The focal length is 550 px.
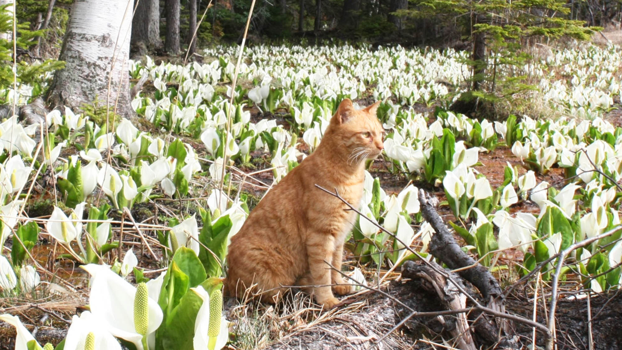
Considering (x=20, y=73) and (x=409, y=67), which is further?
(x=409, y=67)

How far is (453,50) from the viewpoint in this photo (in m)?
15.2

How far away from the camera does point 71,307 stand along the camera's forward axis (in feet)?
6.77

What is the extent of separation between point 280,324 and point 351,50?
14.5m

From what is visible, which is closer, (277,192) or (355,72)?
(277,192)

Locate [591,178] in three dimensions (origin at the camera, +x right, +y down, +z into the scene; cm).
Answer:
(209, 2, 411)

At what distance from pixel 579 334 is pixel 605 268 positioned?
54 cm

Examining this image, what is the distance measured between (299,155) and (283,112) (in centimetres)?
275

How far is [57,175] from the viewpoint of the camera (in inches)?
136

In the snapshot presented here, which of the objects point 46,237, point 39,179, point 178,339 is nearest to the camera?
point 178,339

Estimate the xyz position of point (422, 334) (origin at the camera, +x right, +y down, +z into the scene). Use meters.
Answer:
(0.42, 0.60, 2.07)

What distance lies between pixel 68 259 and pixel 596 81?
1182cm

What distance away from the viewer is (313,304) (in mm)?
2330

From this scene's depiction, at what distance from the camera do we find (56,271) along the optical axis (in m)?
2.48

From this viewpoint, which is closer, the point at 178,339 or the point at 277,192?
the point at 178,339

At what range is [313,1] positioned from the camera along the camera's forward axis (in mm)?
30375

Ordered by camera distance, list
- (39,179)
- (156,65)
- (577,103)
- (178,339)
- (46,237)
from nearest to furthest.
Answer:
(178,339)
(46,237)
(39,179)
(577,103)
(156,65)

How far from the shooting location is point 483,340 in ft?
6.53

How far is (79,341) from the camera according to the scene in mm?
1292

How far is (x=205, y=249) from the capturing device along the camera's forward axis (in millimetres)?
2430

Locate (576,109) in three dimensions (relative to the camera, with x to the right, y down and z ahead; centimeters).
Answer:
(388, -95, 804)

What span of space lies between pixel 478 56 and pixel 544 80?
1.94m

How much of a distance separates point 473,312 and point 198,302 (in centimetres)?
110
